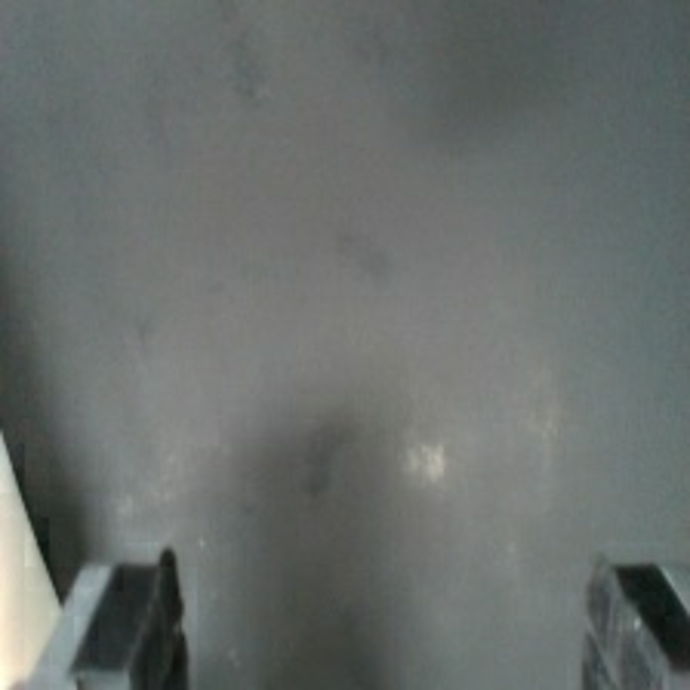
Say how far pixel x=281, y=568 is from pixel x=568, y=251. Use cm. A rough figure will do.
10 centimeters
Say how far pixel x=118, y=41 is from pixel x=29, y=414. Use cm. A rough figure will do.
7 centimeters
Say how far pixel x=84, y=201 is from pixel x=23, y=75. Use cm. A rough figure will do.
2 centimeters
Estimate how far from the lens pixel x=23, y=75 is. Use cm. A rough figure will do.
12 centimeters
